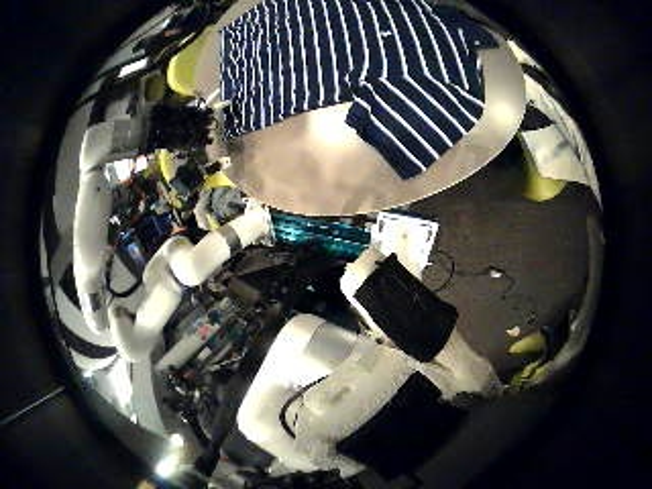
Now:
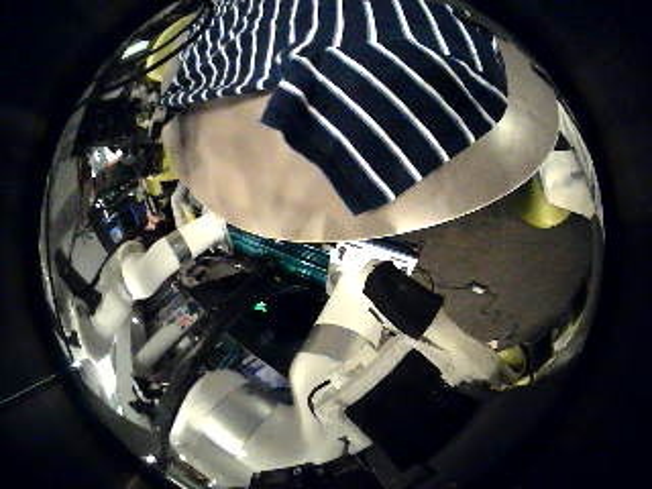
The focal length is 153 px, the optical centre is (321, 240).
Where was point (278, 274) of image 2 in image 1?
[322, 255]
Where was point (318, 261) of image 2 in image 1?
[360, 239]
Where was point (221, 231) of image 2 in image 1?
[265, 224]
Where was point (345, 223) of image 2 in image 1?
[391, 195]
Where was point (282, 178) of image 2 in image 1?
[343, 168]
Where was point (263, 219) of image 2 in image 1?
[326, 202]
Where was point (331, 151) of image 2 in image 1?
[382, 149]
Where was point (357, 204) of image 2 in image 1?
[402, 178]
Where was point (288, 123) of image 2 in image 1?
[359, 132]
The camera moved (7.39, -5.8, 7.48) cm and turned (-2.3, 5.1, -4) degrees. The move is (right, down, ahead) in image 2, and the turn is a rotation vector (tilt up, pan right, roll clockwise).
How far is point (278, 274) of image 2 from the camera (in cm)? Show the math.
In image 1: (322, 255)
Lens distortion: small
With the camera's turn undone = (322, 255) rotated by (2.3, -5.1, 4) degrees = (308, 248)
Shift in x = 308 - 278 = 30 px
Pixels from centre = 308 - 321 = -13 px
Depth = (focal length * move right - pixels from centre * move ahead) / shift = (153 * 7.39 - (-13) * 7.48) / 30 = (1130.67 - (-97.24)) / 30 = 1227.91 / 30 = 40.9 cm
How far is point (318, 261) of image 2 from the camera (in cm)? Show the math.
In image 1: (360, 239)
Lens distortion: small
With the camera's turn undone = (360, 239) rotated by (2.3, -5.1, 4) degrees = (346, 235)
Shift in x = 346 - 318 = 28 px
Pixels from centre = 346 - 321 = 25 px
Depth = (focal length * move right - pixels from centre * move ahead) / shift = (153 * 7.39 - 25 * 7.48) / 28 = (1130.67 - 187) / 28 = 943.67 / 28 = 33.7 cm
